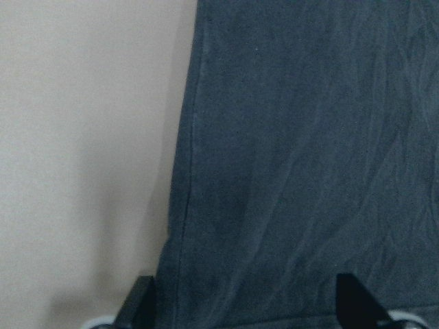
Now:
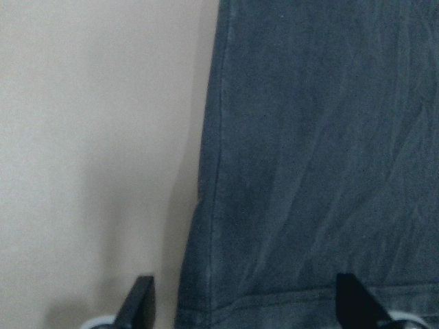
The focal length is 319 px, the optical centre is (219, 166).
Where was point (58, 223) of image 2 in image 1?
[22, 263]
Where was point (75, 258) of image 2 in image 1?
[39, 297]
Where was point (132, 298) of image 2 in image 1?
on the gripper
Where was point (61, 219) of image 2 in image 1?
[25, 259]
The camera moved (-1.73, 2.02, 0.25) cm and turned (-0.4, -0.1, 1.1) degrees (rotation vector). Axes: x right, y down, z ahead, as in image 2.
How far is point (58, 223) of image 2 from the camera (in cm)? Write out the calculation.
Same point in image 1: (22, 263)
Lens distortion: small
With the camera's turn undone = (22, 263) rotated by (0.4, 0.1, -1.1) degrees = (25, 264)
Disparity in y = 264 - 223 = 41 px
Pixels from centre = 264 - 166 = 98 px
Depth = (focal length * move down - pixels from centre * move ahead) / disparity = (319 * 2.02 - 98 * 0.25) / 41 = (644.38 - 24.5) / 41 = 619.88 / 41 = 15.1 cm
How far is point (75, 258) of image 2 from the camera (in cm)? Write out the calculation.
Same point in image 1: (39, 297)
Lens distortion: small
With the camera's turn undone = (39, 297) rotated by (0.4, 0.1, -1.1) degrees = (43, 298)
Disparity in y = 298 - 258 = 40 px
Pixels from centre = 298 - 166 = 132 px
Depth = (focal length * move down - pixels from centre * move ahead) / disparity = (319 * 2.02 - 132 * 0.25) / 40 = (644.38 - 33) / 40 = 611.38 / 40 = 15.3 cm
